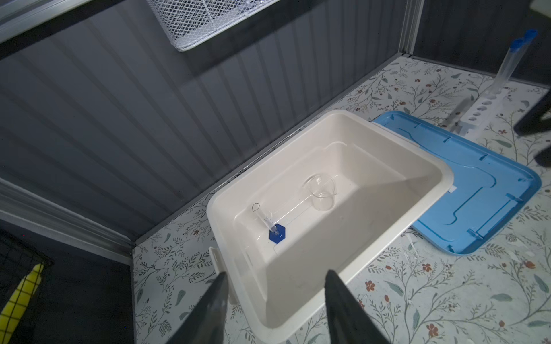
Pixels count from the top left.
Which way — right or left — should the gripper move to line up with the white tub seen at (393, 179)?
right
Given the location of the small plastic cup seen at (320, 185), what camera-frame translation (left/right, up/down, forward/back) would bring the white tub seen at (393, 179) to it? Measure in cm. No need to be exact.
10 centimetres left, then 2 centimetres down, then 14 centimetres forward
